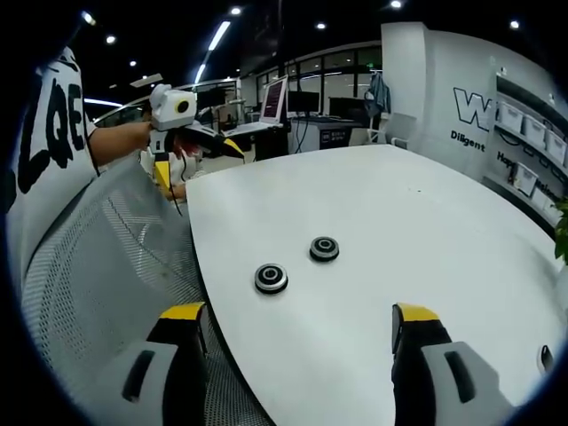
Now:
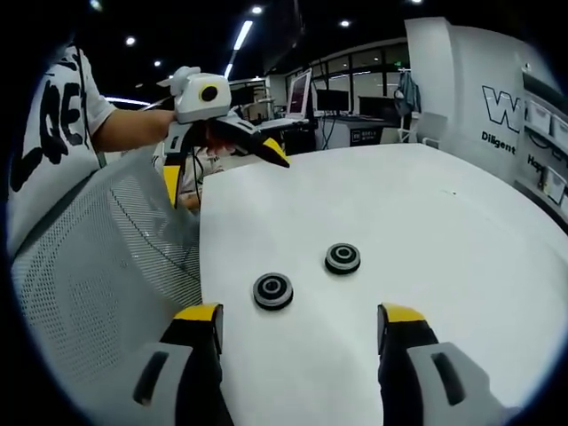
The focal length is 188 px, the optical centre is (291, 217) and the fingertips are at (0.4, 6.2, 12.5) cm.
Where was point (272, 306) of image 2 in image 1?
[271, 290]
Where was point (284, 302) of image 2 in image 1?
[281, 286]
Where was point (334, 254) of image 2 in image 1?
[317, 245]
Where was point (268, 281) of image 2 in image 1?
[267, 270]
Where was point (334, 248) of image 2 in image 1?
[316, 241]
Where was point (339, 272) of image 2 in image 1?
[322, 259]
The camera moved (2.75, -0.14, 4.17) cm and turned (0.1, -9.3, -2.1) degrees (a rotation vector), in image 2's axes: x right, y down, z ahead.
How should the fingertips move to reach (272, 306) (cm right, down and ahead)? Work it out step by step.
Match in image 1: (271, 290)
Lens distortion: small
With the camera's turn undone = (271, 290) rotated by (-0.1, 9.3, 2.1) degrees = (299, 290)
Shift in x = 299 - 272 = 27 px
Pixels from centre = 299 - 291 = 8 px
Depth = (focal length × move right - pixels from centre × move ahead) / shift = (188 × 2.75 - 8 × 4.17) / 27 = (517 - 33.36) / 27 = 483.64 / 27 = 17.9 cm
Right of the camera ≈ -2.0 cm
Down from the camera ≈ 9.1 cm
From the fingertips = (right, down, depth) - fingertips = (-2.0, 9.1, 17.9) - (0.4, 6.2, 12.5) = (-2.4, 2.9, 5.4) cm
Between the fingers? no
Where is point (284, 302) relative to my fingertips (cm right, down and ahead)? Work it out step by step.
Match in image 1: (281, 286)
Lens distortion: small
With the camera's turn undone = (281, 286) rotated by (-0.1, 9.3, 2.1) degrees = (309, 287)
Shift in x = 309 - 284 = 25 px
Pixels from centre = 309 - 291 = 18 px
Depth = (focal length × move right - pixels from centre × move ahead) / shift = (188 × 2.75 - 18 × 4.17) / 25 = (517 - 75.06) / 25 = 441.94 / 25 = 17.7 cm
Right of the camera ≈ -0.8 cm
Down from the camera ≈ 8.5 cm
From the fingertips = (right, down, depth) - fingertips = (-0.8, 8.5, 17.7) - (0.4, 6.2, 12.5) = (-1.2, 2.3, 5.2) cm
Between the fingers? no
